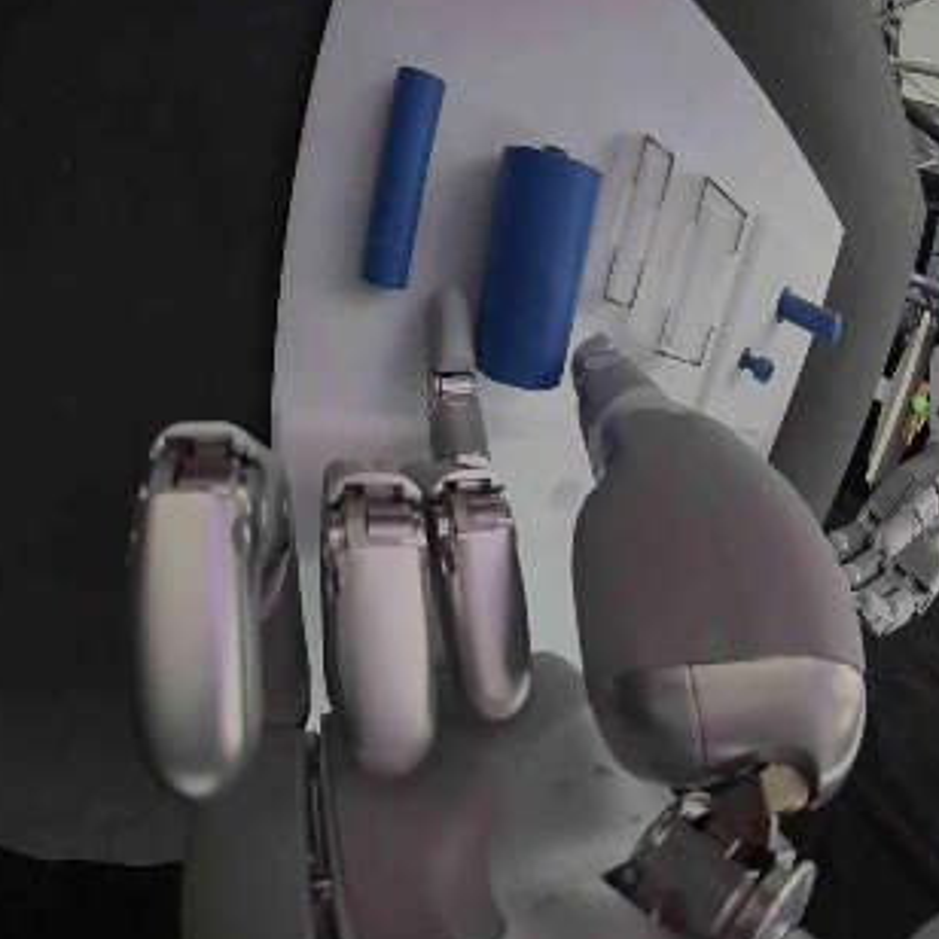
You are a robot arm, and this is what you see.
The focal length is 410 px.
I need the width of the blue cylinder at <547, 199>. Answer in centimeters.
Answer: 2.9
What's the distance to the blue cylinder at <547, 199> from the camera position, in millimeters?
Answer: 109
